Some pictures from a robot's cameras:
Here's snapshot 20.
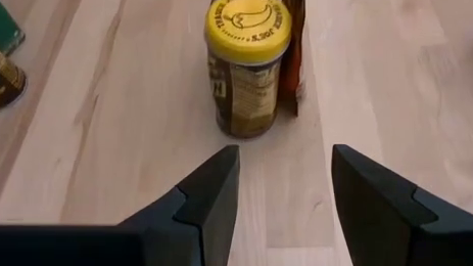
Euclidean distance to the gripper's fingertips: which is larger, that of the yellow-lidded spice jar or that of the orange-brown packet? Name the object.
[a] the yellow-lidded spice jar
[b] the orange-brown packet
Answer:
b
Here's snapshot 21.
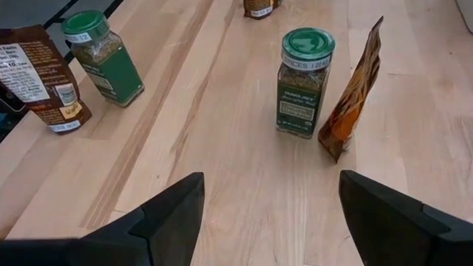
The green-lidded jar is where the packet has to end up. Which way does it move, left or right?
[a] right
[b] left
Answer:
a
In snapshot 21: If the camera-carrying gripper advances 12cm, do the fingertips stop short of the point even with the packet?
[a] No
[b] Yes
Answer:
b
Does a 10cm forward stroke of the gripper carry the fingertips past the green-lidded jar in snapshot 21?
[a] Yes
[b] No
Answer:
b
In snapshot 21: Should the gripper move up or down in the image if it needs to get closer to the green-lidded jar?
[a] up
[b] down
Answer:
a
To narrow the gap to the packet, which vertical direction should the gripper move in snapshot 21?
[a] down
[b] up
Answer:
b
